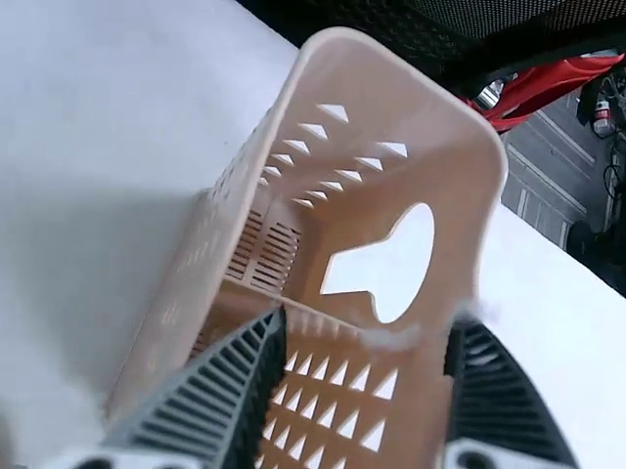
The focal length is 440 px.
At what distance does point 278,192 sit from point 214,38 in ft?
0.341

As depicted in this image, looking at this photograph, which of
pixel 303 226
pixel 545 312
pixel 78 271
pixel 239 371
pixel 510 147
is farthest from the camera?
pixel 510 147

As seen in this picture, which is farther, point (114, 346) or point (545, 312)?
point (545, 312)

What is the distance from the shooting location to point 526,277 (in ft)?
1.207

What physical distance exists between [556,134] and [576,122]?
150 mm

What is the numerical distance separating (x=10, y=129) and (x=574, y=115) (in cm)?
191.9

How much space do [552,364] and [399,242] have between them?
0.581ft

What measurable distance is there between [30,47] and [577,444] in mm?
474

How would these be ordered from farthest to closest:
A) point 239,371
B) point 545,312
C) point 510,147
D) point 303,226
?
point 510,147 > point 545,312 > point 303,226 > point 239,371

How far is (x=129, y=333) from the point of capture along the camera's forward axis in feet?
0.740

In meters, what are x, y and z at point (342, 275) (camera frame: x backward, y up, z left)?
(-0.288, -0.026, -0.019)

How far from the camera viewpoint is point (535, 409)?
0.085 m

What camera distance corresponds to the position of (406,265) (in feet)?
1.028

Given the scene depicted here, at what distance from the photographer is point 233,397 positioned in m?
0.092

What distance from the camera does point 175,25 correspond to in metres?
0.262

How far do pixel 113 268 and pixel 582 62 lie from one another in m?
1.246

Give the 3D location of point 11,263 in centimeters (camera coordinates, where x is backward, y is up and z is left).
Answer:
(-20.8, -1.3, 14.2)

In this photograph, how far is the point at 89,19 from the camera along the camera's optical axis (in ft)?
0.790

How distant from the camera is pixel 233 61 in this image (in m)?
0.276

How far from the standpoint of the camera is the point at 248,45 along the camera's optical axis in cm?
28.3

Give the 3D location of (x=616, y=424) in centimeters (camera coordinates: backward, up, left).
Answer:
(-39.4, -17.0, -27.2)

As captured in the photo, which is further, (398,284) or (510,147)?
(510,147)

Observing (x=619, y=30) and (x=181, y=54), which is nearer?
(x=181, y=54)
